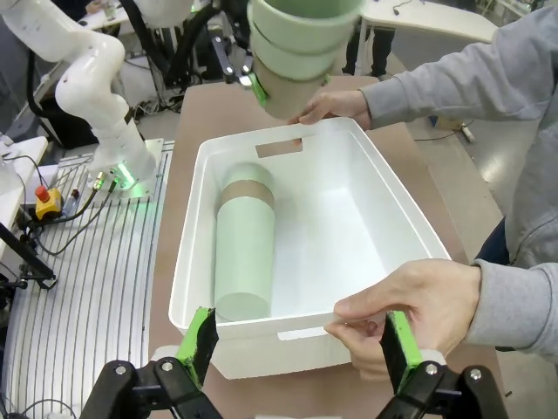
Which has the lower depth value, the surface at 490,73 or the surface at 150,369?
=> the surface at 150,369
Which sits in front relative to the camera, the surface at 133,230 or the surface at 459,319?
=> the surface at 459,319
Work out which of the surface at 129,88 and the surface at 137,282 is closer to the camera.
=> the surface at 137,282
